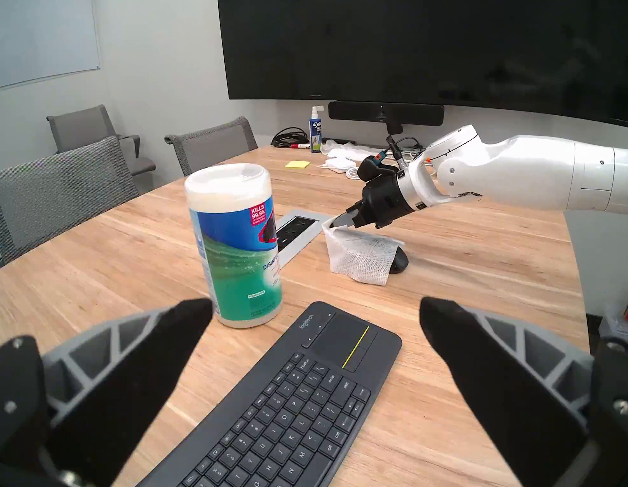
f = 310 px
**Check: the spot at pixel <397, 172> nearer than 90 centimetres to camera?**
yes

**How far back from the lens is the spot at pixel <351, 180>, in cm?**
97.2 centimetres from the camera.

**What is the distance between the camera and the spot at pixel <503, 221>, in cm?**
69.5 centimetres.

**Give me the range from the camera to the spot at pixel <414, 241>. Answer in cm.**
It's 63.7 centimetres away.

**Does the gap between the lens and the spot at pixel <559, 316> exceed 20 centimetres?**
yes

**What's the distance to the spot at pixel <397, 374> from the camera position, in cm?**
Somewhere near 37.0 centimetres.

